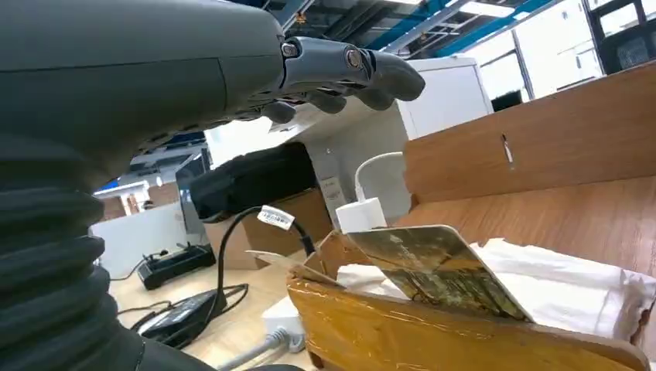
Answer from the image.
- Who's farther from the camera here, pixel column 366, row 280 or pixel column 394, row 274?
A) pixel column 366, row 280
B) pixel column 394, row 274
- A
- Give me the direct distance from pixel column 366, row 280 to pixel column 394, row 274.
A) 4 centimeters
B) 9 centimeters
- B
